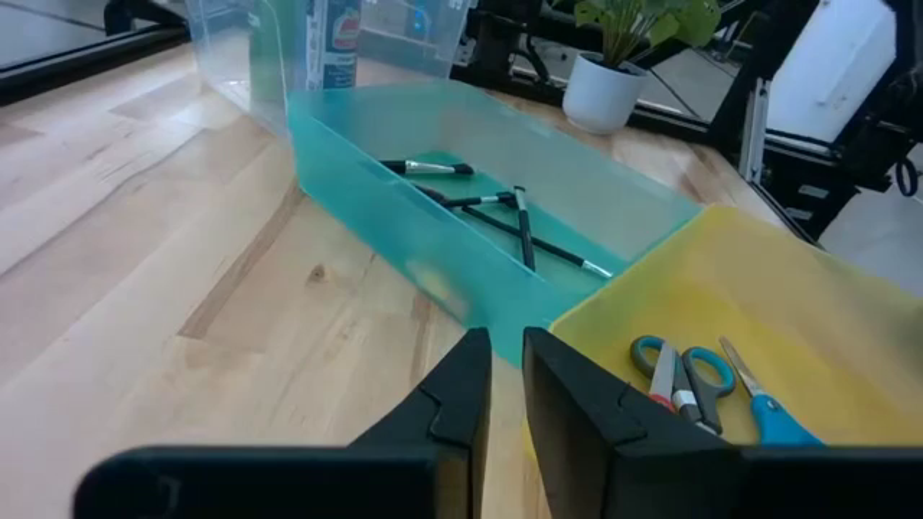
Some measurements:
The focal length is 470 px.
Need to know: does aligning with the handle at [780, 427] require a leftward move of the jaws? No
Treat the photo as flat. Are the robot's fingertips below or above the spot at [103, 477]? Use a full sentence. The robot's fingertips appear above the spot at [103, 477] in the photo.
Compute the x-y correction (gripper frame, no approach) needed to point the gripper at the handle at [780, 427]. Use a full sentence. To center the handle at [780, 427] on the tool axis, the gripper moves 167 millimetres to the right and 120 millimetres down.
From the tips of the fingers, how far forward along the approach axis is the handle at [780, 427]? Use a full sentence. Measured along the approach axis, the fingertips are short of the handle at [780, 427] by 117 millimetres.
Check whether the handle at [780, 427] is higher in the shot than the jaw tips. No.
